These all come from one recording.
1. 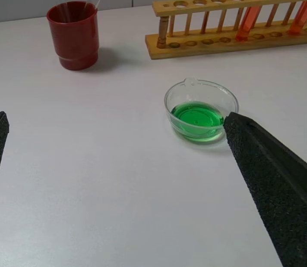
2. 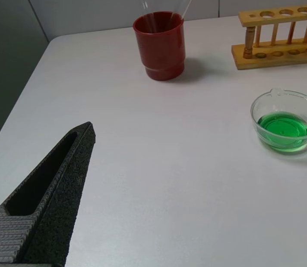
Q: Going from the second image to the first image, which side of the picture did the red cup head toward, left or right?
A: Left.
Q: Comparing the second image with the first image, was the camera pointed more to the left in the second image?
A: Yes.
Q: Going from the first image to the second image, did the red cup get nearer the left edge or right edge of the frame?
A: Right edge.
